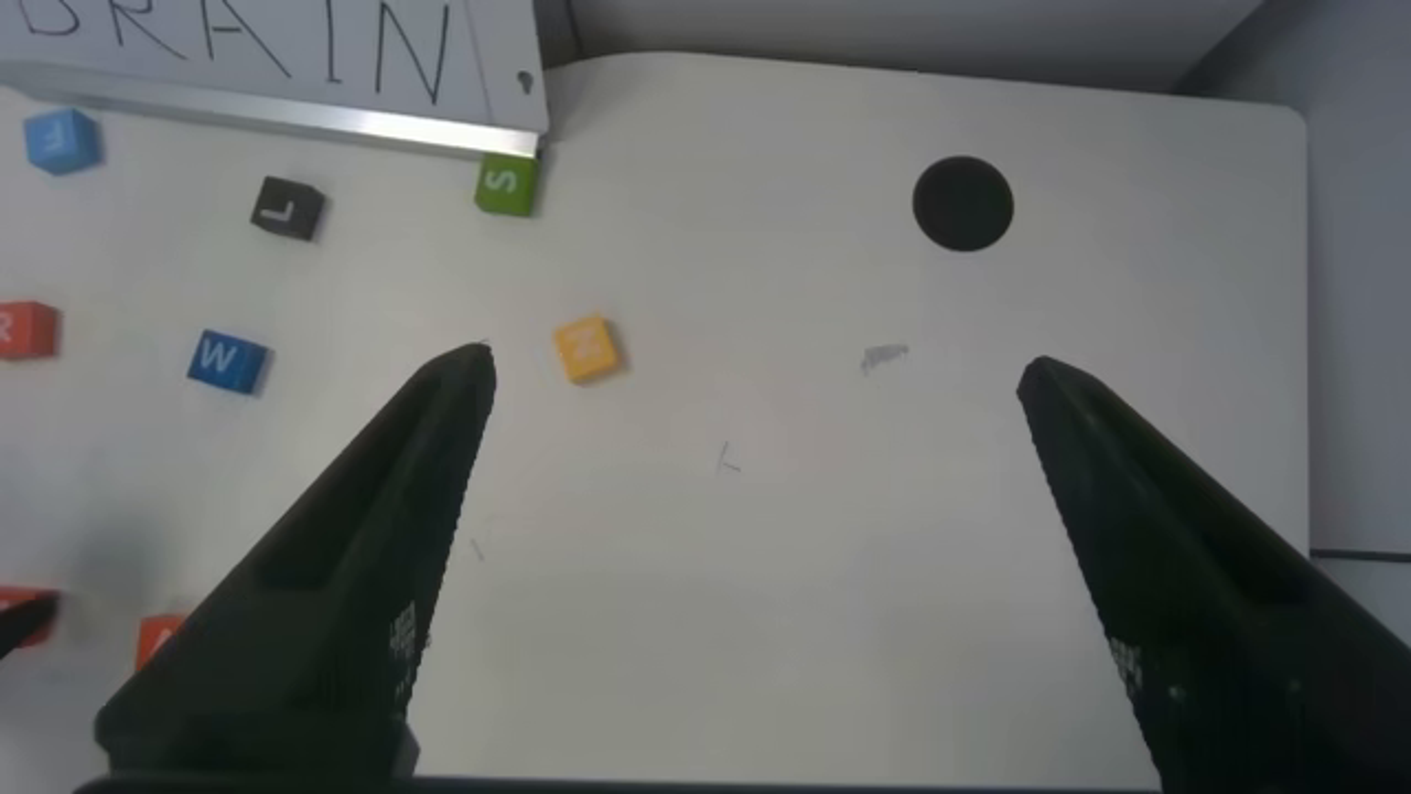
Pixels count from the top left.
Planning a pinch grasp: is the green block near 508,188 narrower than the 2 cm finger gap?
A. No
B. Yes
A
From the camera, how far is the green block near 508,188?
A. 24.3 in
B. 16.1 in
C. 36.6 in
B
